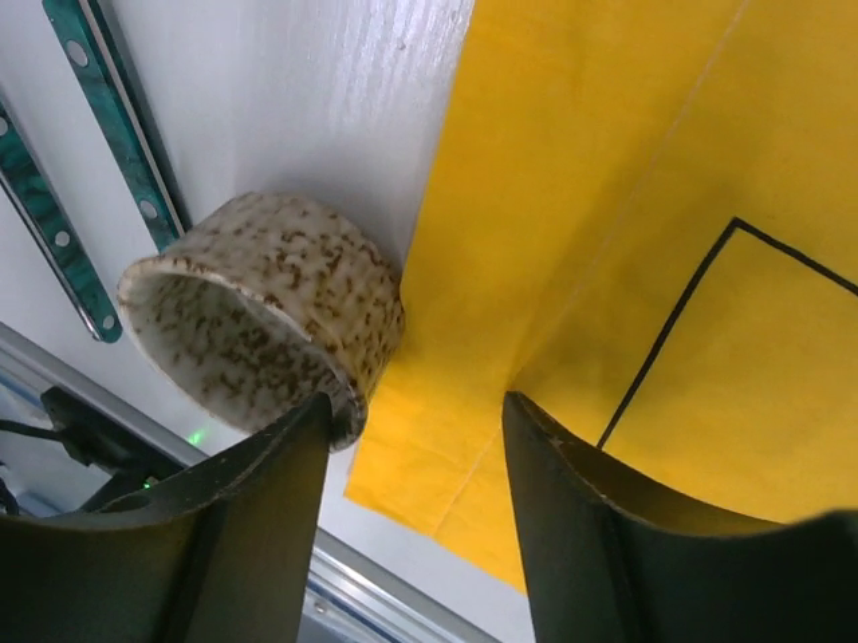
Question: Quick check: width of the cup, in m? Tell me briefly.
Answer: The cup measures 0.064 meters across.

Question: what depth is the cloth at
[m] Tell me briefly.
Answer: The estimated depth of the cloth from the camera is 0.106 meters.

